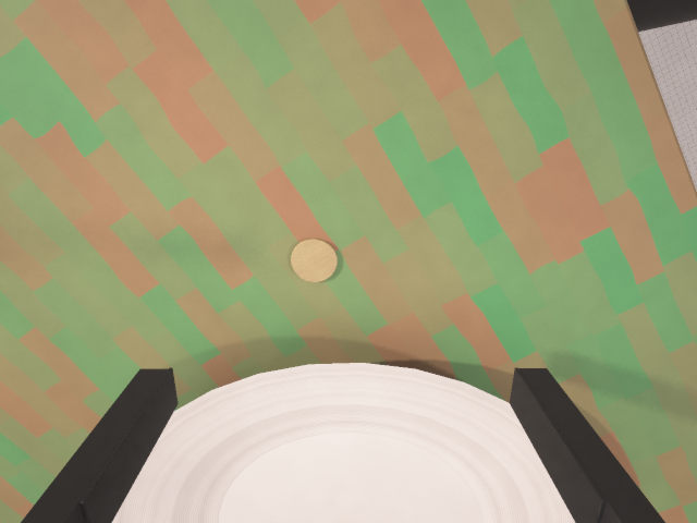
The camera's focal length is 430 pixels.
**Question:** The coin at 314,259: more than 280 mm from the lens or not? (yes/no)
**Answer:** no

**Question:** What's the distance from my viewpoint to the point at 671,266? Tell me briefly.
**Answer:** About 196 mm from the camera.

**Question:** What's the depth to the point at 317,245? Tell me briefly.
**Answer:** It's roughly 193 mm from the lens.

**Question:** For my depth test, please say which of the point at 190,193 and the point at 396,364 is the farther object. Tell me briefly.
**Answer:** The farther one is the point at 396,364.

**Question:** i need the depth for the point at 522,143
Tell me briefly.
**Answer:** Its depth is about 178 mm.

